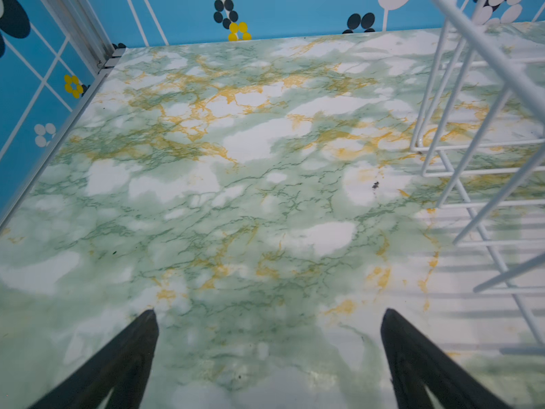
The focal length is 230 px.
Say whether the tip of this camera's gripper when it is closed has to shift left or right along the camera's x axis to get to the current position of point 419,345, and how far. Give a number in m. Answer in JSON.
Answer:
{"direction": "right", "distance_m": 0.050}

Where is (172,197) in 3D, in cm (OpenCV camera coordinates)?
(-8.8, -0.6, 20.1)

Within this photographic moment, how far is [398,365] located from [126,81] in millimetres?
381

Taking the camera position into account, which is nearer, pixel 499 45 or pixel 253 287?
pixel 253 287

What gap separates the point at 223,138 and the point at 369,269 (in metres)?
0.172

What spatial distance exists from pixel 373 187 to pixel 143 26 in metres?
0.418

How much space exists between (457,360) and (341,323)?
0.063m

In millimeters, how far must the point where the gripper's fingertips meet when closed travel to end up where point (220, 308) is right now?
70

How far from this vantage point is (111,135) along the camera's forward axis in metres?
0.244

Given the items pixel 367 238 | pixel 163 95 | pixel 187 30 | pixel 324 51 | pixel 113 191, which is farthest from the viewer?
pixel 187 30

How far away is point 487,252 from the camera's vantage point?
0.539 feet

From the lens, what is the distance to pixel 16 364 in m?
0.147

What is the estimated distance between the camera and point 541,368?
133mm

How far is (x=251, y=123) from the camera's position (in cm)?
24.1

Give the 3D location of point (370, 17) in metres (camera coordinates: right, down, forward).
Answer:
(0.153, -0.273, 0.343)

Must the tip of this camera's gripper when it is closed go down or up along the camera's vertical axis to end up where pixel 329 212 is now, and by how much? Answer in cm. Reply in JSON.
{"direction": "up", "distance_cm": 3.9}

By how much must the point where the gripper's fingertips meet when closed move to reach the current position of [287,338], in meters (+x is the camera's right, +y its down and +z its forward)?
(0.012, 0.032, 0.049)

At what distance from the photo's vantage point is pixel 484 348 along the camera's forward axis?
13.9 centimetres

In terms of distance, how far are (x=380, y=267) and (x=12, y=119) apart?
0.422 meters

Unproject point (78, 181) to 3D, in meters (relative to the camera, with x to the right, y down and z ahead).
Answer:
(-0.186, -0.022, 0.215)

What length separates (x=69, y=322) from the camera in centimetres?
15.7

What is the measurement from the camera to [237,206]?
0.193 m

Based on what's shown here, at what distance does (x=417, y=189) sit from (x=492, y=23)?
374 mm

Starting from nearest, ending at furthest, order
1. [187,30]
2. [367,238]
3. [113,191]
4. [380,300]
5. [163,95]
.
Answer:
[380,300] → [367,238] → [113,191] → [163,95] → [187,30]

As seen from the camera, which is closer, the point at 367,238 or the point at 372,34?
the point at 367,238

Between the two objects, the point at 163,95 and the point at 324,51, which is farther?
the point at 324,51

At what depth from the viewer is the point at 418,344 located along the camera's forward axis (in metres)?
0.078
